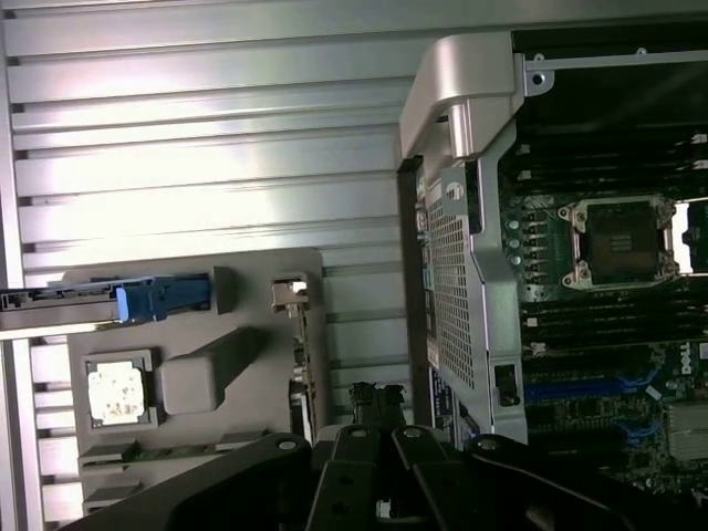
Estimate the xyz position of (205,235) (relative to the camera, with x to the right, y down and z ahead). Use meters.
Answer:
(-0.126, -0.031, 0.372)

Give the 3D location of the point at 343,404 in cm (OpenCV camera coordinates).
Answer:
(-0.8, 11.4, 37.2)

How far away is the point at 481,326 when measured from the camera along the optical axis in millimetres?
211

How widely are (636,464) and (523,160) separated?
0.878 ft

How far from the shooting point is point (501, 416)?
0.205 metres

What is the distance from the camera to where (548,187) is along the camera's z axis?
35.3cm

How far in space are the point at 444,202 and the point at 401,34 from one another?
0.735ft

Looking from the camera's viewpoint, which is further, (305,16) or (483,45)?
(305,16)

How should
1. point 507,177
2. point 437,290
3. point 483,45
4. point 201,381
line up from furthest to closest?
point 507,177 → point 437,290 → point 201,381 → point 483,45

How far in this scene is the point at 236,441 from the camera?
345mm

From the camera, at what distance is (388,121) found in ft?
1.214

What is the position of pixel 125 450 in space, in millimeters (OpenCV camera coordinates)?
(-182, 144, 345)

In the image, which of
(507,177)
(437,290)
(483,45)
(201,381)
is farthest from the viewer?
(507,177)

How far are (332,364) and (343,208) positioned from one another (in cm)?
13.3

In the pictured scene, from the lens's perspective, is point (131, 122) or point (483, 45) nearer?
point (483, 45)

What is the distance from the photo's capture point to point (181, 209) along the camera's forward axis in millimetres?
371

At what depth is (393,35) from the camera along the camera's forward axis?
36.8cm

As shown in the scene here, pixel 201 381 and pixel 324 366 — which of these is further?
pixel 324 366

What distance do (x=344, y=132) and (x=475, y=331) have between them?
0.221 meters

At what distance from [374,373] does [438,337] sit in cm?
8.2

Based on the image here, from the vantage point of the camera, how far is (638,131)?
0.351 meters

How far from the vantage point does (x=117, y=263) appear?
369mm

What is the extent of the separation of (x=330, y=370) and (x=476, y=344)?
17.6 cm
